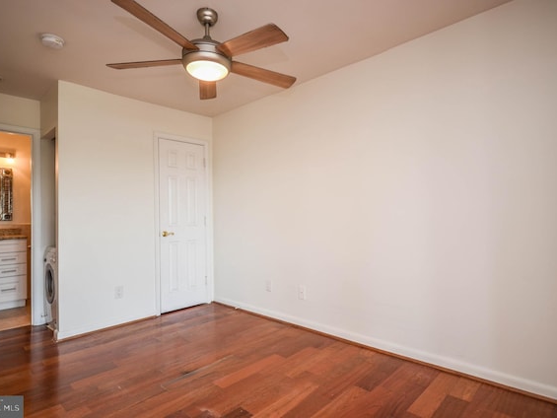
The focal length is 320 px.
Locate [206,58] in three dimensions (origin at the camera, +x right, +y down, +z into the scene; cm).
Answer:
(-43, -89, 186)

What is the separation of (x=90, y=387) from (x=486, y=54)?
3496 millimetres

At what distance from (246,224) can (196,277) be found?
0.98 m

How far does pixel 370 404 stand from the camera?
1932mm

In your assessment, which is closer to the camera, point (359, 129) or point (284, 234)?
point (359, 129)

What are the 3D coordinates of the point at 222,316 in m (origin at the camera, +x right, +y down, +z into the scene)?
(-0.64, 1.22, 3.58)

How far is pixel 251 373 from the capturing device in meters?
2.31

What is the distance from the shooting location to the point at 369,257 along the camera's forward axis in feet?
8.98

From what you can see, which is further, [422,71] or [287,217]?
[287,217]

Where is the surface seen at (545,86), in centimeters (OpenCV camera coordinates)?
(163, -75, 197)

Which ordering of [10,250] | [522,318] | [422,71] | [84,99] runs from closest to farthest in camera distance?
[522,318], [422,71], [84,99], [10,250]

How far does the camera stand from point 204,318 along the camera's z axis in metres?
3.51

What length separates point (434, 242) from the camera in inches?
94.1

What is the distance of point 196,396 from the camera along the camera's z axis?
2.01 m

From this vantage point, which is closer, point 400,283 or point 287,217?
point 400,283

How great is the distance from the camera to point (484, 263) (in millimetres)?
2179

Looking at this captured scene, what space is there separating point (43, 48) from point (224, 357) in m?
2.80

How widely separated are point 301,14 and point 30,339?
12.0ft

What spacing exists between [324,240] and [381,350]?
105 centimetres

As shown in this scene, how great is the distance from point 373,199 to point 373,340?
1.19m

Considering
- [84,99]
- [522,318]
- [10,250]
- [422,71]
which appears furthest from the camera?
[10,250]

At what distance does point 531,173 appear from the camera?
201 centimetres

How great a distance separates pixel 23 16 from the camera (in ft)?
6.61
